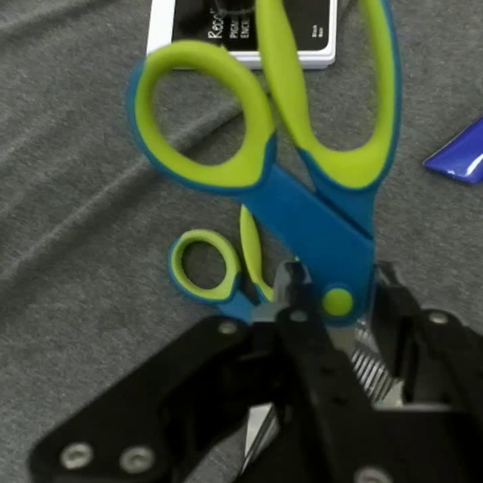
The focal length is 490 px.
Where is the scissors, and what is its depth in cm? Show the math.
Location: (223, 296)
Opposite edges: (201, 302), (230, 243)
Size in pixels = sqrt((230 - 201)**2 + (302 - 243)**2) = 66 px
Real size ~ 3.8 cm
Distance = focal length * real size / size in pixels = 490 * 3.8 / 66 = 28.2 cm
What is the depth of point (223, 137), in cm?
31.5
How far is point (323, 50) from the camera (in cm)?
30.2
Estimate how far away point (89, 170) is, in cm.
32.1
